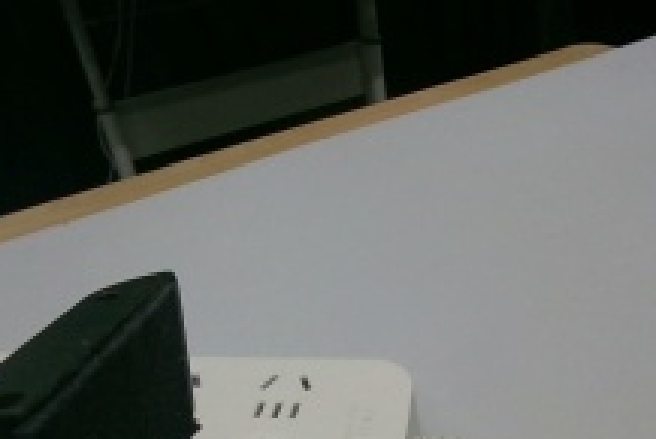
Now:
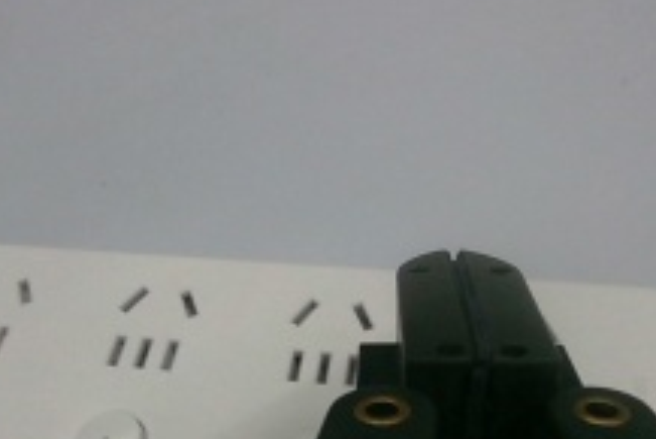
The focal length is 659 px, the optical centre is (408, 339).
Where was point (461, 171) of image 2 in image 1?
[310, 321]
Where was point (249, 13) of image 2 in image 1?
[196, 239]
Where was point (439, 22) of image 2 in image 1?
[321, 239]
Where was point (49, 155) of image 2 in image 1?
[41, 322]
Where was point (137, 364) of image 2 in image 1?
hidden
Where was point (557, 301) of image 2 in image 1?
[318, 370]
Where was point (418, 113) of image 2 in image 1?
[291, 290]
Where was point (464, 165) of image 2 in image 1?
[312, 318]
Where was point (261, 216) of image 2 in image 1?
hidden
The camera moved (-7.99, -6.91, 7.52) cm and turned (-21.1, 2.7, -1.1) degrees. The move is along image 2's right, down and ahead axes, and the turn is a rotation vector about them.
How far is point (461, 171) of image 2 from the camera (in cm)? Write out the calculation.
Same point in image 1: (310, 321)
Lens distortion: small
With the camera's turn undone = (310, 321) rotated by (21.1, -2.7, 1.1) degrees = (271, 60)
Shift in x = 271 − 461 = -190 px
Pixels from centre = 271 − 408 = -137 px
Depth = (focal length × move right − pixels from centre × move ahead) / shift = (659 × (-7.99) − (-137) × 7.52) / (-190) = (-5265.41 − (-1030.24)) / (-190) = -4235.17 / (-190) = 22.3 cm
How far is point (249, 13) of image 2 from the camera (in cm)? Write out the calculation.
Same point in image 1: (196, 239)
Lens distortion: small
With the camera's turn undone = (196, 239) rotated by (21.1, -2.7, 1.1) degrees = (133, -47)
Shift in x = 133 − 249 = -116 px
Pixels from centre = 133 − 408 = -275 px
Depth = (focal length × move right − pixels from centre × move ahead) / shift = (659 × (-7.99) − (-275) × 7.52) / (-116) = (-5265.41 − (-2068)) / (-116) = -3197.41 / (-116) = 27.6 cm
